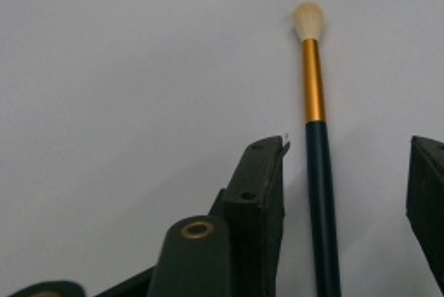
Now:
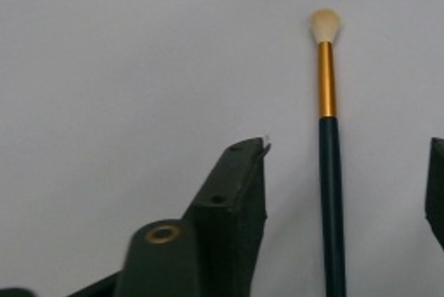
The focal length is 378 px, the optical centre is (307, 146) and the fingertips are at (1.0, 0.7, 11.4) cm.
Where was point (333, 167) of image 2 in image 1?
[323, 171]
